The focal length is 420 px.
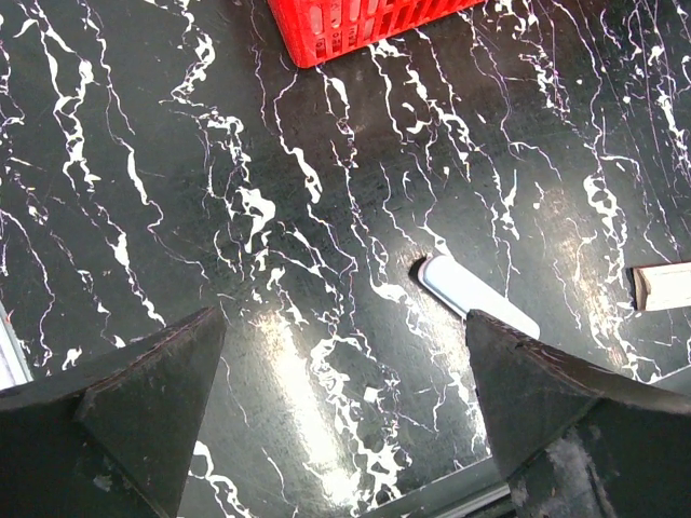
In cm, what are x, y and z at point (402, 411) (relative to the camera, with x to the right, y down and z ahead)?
(5.0, 13.4, 37.9)

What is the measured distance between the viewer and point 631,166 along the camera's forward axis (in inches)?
15.59

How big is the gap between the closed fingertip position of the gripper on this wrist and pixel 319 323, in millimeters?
231

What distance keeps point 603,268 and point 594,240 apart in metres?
0.028

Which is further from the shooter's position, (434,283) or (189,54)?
(189,54)

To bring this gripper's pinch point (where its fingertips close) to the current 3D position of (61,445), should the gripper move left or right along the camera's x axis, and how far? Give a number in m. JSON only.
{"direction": "left", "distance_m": 0.043}

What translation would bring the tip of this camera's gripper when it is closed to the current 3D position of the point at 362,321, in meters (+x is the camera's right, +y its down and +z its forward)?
(0.016, 0.033, 0.230)

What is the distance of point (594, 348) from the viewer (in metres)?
0.390

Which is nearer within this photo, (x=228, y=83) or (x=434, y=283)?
(x=434, y=283)

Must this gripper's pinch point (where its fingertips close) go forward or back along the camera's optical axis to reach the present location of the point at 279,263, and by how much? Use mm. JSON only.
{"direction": "forward", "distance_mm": 227}

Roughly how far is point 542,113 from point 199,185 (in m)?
0.324

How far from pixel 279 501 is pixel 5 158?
0.387m

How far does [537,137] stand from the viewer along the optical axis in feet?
1.284

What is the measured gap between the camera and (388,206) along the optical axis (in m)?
0.382

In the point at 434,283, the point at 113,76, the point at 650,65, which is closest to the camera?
the point at 434,283

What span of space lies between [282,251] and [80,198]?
7.24 inches

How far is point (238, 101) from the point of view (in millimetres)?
377

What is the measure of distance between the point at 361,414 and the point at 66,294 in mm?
281

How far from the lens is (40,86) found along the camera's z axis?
36.8 cm

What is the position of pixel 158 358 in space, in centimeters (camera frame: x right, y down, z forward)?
(-4.5, 2.3, 9.9)

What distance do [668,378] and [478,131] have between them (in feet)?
0.970

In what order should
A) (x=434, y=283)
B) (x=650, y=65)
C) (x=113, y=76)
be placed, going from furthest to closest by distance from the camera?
(x=650, y=65)
(x=113, y=76)
(x=434, y=283)

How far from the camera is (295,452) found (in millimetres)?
373

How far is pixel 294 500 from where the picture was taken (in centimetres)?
37.2

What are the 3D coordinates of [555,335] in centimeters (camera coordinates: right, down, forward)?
(19.4, 6.7, 38.9)

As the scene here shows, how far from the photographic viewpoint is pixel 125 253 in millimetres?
369
